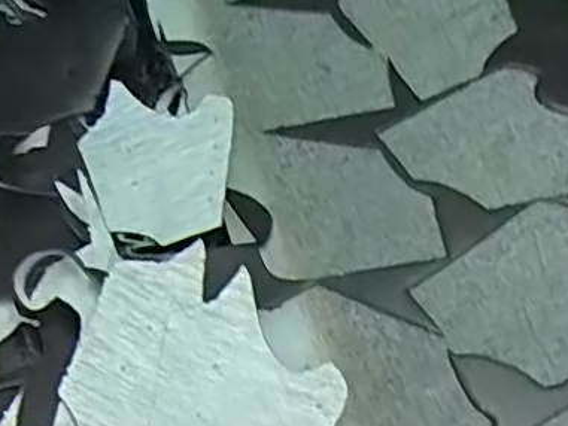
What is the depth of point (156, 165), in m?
0.50
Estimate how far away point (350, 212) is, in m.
0.47
